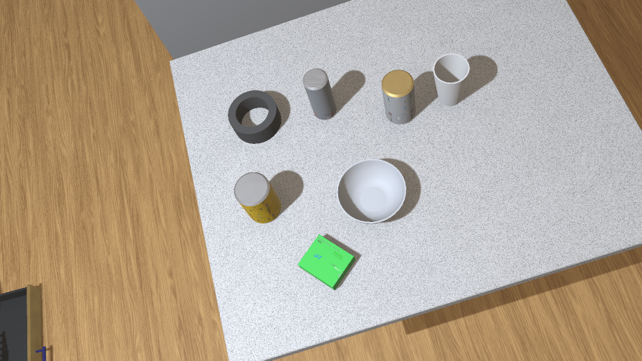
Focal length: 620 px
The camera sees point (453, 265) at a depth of 4 ft.
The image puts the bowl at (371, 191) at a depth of 4 ft.
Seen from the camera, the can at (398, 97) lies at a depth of 4 ft.
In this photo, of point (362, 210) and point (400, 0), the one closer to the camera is point (362, 210).
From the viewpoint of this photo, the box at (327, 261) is 4 ft away.
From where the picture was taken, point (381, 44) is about 5 ft away.
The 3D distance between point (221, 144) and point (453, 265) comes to 2 ft.
